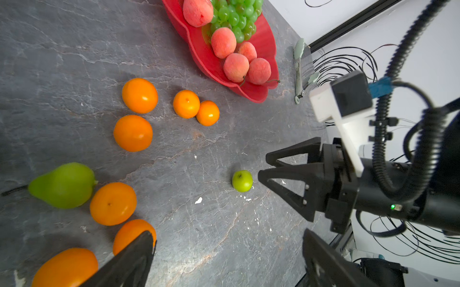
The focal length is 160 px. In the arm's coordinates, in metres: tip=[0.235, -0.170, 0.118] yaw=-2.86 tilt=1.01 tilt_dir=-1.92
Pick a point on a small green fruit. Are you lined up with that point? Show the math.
Small green fruit: at (63, 187)
Where the gripper would land if it went straight down: (158, 218)
Offset right in the picture ~ -0.078 m
Offset up in the picture ~ 0.027 m
Picture right, in the arm's axes = (cos(yaw), sin(yaw)) = (cos(-2.86), sin(-2.86)) = (-0.961, -0.278)
Picture up, in the arm's axes = (-sin(yaw), cos(yaw)) = (0.278, -0.961)
Move = offset right * picture right + offset up * picture up = -0.078 * (-0.961, -0.278) + 0.027 * (0.278, -0.961) = (0.082, -0.004) m
Goal = tip + move = (0.235, -0.170) + (0.082, -0.004) = (0.317, -0.174) m
Distance to move = sqrt(0.082**2 + (-0.004)**2) = 0.082 m
Lined up (within 0.02 m)? 0.082 >= 0.02, so no
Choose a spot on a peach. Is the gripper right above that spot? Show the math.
Peach: at (222, 39)
Where the gripper would land if it went straight down: (158, 218)
Offset right in the picture ~ 0.057 m
Offset up in the picture ~ 0.239 m
Picture right, in the arm's axes = (cos(yaw), sin(yaw)) = (cos(-2.86), sin(-2.86)) = (-0.961, -0.278)
Picture up, in the arm's axes = (-sin(yaw), cos(yaw)) = (0.278, -0.961)
Move = offset right * picture right + offset up * picture up = 0.057 * (-0.961, -0.278) + 0.239 * (0.278, -0.961) = (0.012, -0.246) m
Goal = tip + move = (0.235, -0.170) + (0.012, -0.246) = (0.247, -0.416) m
Distance to move = sqrt(0.012**2 + (-0.246)**2) = 0.246 m
Lined up (within 0.02 m)? 0.246 >= 0.02, so no
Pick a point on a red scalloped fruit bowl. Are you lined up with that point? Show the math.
Red scalloped fruit bowl: at (257, 95)
Where the gripper would land if it went straight down: (158, 218)
Offset right in the picture ~ 0.130 m
Offset up in the picture ~ 0.176 m
Picture right, in the arm's axes = (cos(yaw), sin(yaw)) = (cos(-2.86), sin(-2.86)) = (-0.961, -0.278)
Picture up, in the arm's axes = (-sin(yaw), cos(yaw)) = (0.278, -0.961)
Move = offset right * picture right + offset up * picture up = 0.130 * (-0.961, -0.278) + 0.176 * (0.278, -0.961) = (-0.076, -0.205) m
Goal = tip + move = (0.235, -0.170) + (-0.076, -0.205) = (0.159, -0.375) m
Distance to move = sqrt((-0.076)**2 + (-0.205)**2) = 0.219 m
Lined up (within 0.02 m)? 0.219 >= 0.02, so no
